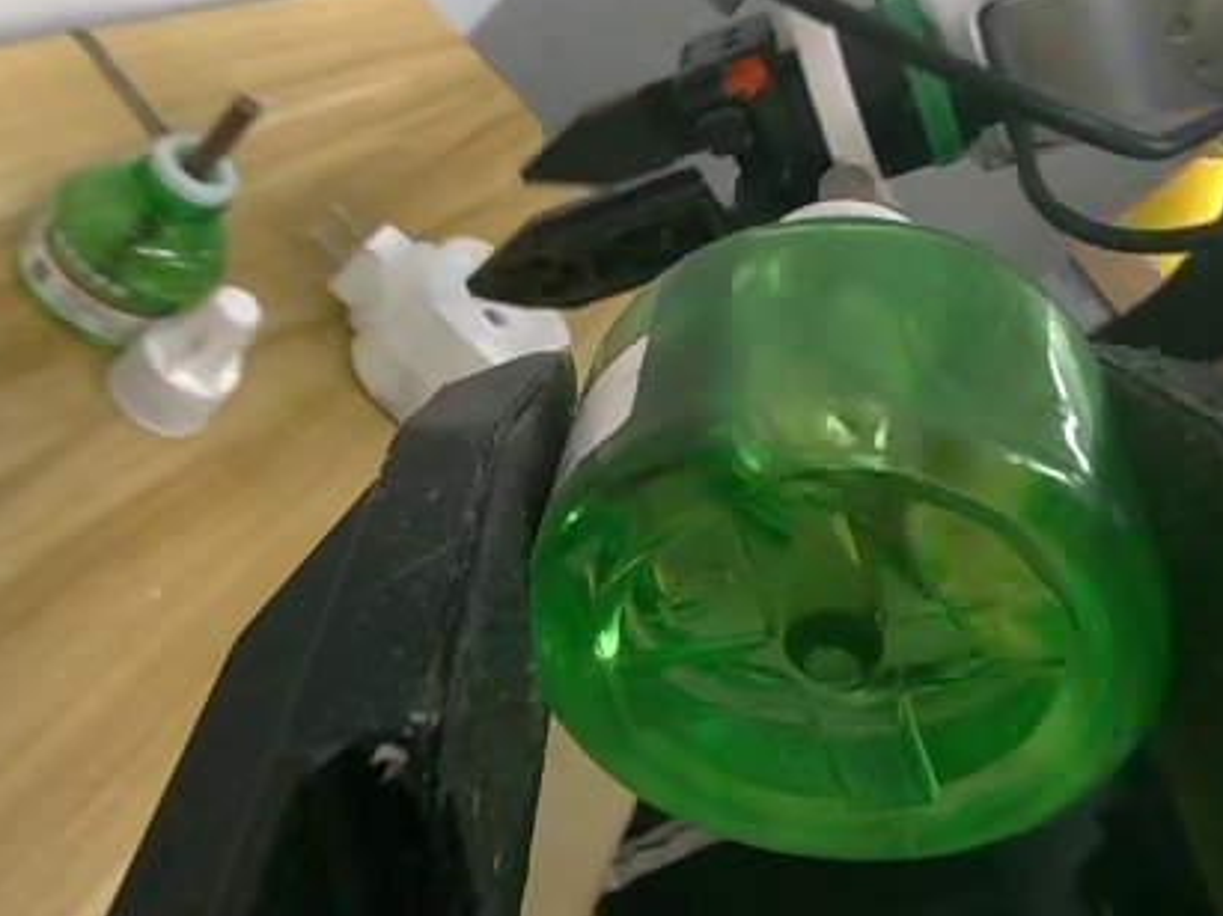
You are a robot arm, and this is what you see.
Q1. More than 2 inches wide: is that true of the green bottle?
A1. no

Q2. How far from the camera would you say the green bottle is? I need it in inches. Roughly is fine. Number only.
A2. 3

